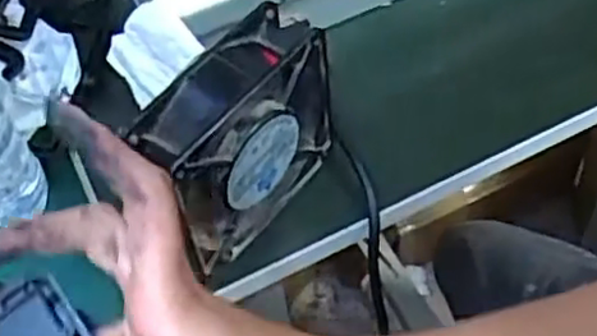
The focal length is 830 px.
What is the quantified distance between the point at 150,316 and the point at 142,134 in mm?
161

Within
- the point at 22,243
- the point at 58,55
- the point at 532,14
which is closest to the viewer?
the point at 22,243

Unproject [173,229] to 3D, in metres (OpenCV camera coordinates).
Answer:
(-0.042, 0.020, 0.282)

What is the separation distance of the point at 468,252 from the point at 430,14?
1.044ft

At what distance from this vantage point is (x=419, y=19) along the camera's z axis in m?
0.612

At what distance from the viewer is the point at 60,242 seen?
319 mm

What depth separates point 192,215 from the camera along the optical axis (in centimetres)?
49.5

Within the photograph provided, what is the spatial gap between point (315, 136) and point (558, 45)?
210 mm

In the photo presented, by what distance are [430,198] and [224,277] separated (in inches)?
5.43

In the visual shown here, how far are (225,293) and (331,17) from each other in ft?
0.704

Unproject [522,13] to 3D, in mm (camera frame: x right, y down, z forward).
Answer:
(170, -118, 622)

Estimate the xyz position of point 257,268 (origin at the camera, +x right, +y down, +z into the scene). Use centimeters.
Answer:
(-2.4, 5.9, 49.4)

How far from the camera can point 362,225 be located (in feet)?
1.670

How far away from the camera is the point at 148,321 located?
278 millimetres

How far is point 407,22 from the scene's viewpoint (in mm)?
610

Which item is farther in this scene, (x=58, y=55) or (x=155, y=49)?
(x=58, y=55)

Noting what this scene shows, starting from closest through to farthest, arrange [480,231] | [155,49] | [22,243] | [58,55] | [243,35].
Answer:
[22,243], [243,35], [155,49], [58,55], [480,231]

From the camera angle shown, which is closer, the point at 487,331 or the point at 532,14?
the point at 487,331

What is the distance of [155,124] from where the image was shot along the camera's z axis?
42.3 cm

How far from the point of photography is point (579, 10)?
61.6 centimetres

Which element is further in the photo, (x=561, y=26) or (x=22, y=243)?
(x=561, y=26)

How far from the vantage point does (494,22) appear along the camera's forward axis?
61.8cm
